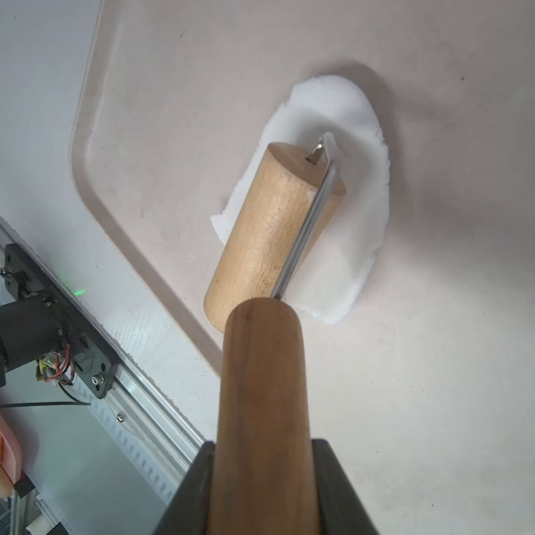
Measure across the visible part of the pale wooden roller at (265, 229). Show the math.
Actual size ≈ 8.4 cm
Edges: (222, 331), (301, 148)
Size in the image = √((301 − 222)² + (331 − 148)²) = 199 px
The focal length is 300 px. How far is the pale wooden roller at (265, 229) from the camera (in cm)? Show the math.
Distance = focal length × actual size / size in the image = 300 × 8.4 / 199 = 12.7 cm
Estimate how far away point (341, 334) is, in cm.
17.7
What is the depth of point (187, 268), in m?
0.225
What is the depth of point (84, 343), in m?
0.330
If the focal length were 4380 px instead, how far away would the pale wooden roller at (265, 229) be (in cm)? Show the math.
Distance = focal length × actual size / size in the image = 4380 × 8.4 / 199 = 184.9 cm
